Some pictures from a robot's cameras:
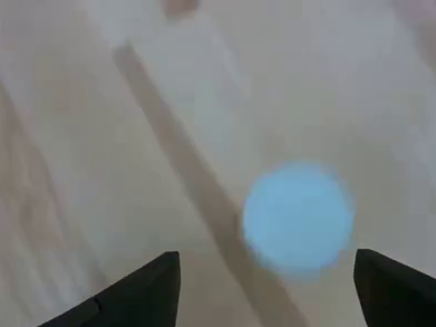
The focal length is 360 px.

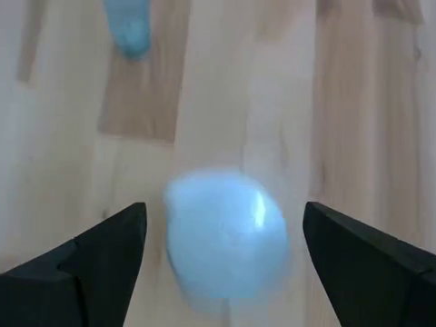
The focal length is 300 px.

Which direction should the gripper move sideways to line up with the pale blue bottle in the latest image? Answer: Left
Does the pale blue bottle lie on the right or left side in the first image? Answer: Right
